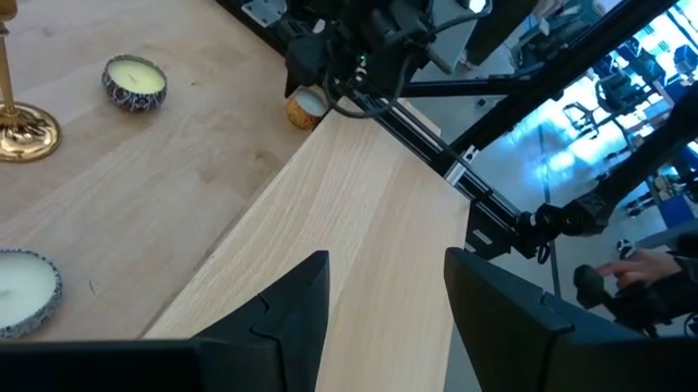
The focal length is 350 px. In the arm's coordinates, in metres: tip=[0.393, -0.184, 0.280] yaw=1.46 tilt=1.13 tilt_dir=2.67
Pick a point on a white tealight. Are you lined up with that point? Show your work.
White tealight: pixel (29, 279)
Going straight down, the gripper lands at: (160, 390)
Offset right in the image ≈ -0.115 m
Offset up in the image ≈ 0.058 m
Image right, in the arm's axes = (cos(yaw), sin(yaw)) = (cos(1.46), sin(1.46)) = (0.111, 0.994)
Image up, in the arm's axes = (-sin(yaw), cos(yaw)) = (-0.994, 0.111)
Move = offset right * image right + offset up * image up = -0.115 * (0.111, 0.994) + 0.058 * (-0.994, 0.111) = (-0.070, -0.108) m
Target = tip + move = (0.393, -0.184) + (-0.070, -0.108) = (0.323, -0.292) m
Distance to move = sqrt((-0.070)^2 + (-0.108)^2) = 0.129 m
Lined up (within 0.02 m)? 0.129 >= 0.02, so no
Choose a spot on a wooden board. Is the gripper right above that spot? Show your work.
Wooden board: pixel (357, 201)
Going straight down, the gripper lands at: (160, 390)
Offset right in the image ≈ 0.088 m
Offset up in the image ≈ 0.143 m
Image right, in the arm's axes = (cos(yaw), sin(yaw)) = (cos(1.46), sin(1.46)) = (0.111, 0.994)
Image up, in the arm's axes = (-sin(yaw), cos(yaw)) = (-0.994, 0.111)
Move = offset right * image right + offset up * image up = 0.088 * (0.111, 0.994) + 0.143 * (-0.994, 0.111) = (-0.132, 0.103) m
Target = tip + move = (0.393, -0.184) + (-0.132, 0.103) = (0.261, -0.081) m
Distance to move = sqrt((-0.132)^2 + 0.103^2) = 0.167 m
Lined up (within 0.02 m)? 0.167 >= 0.02, so no
